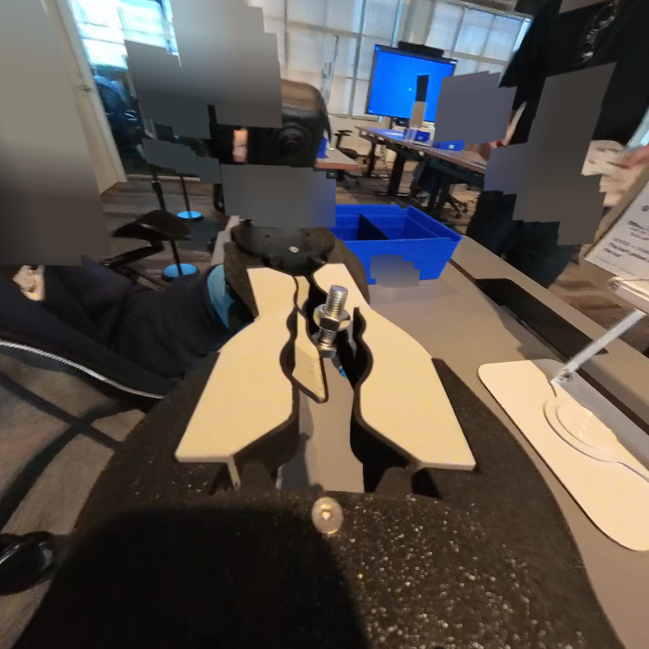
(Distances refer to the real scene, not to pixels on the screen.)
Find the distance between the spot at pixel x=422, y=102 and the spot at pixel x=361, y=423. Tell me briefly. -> approx 3937mm
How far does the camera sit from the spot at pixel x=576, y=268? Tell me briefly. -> 2696mm from the camera.
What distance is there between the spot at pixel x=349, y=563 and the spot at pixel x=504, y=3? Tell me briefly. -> Somewhere around 7738mm.
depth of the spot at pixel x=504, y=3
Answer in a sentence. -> The camera is 4605mm from the spot at pixel x=504, y=3.
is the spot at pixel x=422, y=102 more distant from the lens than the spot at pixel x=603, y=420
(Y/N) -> Y
